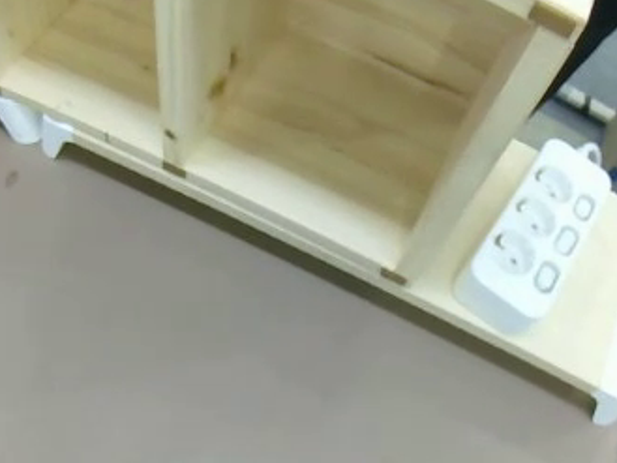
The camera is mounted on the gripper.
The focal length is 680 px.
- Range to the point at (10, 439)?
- 467 mm
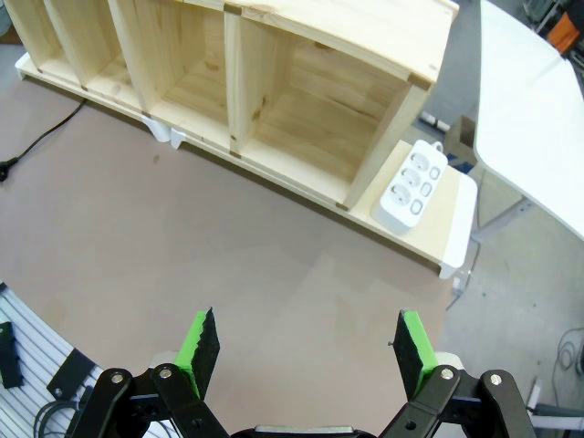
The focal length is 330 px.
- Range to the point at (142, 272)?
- 493 mm
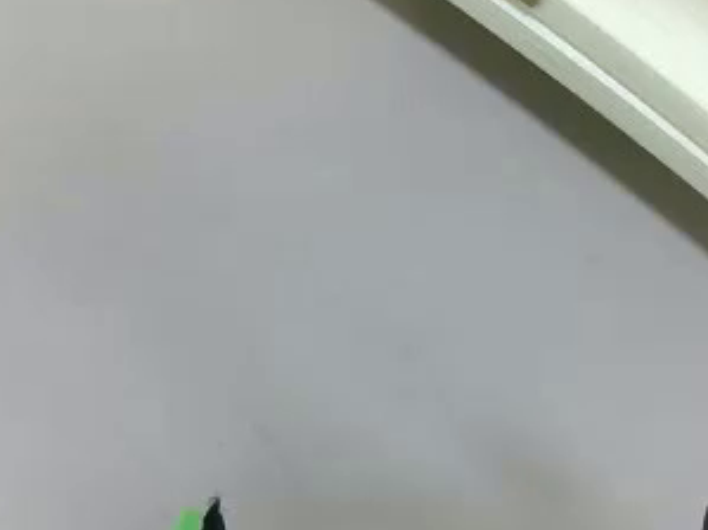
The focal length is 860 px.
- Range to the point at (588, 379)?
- 255 mm
